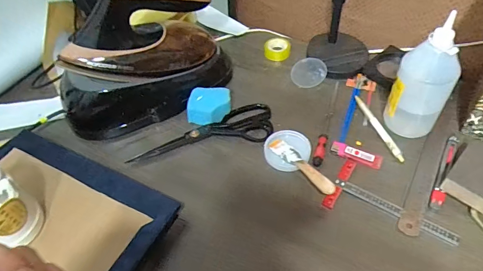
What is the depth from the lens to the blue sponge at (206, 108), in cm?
60.4
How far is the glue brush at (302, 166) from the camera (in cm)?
52.5
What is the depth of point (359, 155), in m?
0.543
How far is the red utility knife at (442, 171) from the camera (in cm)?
52.0
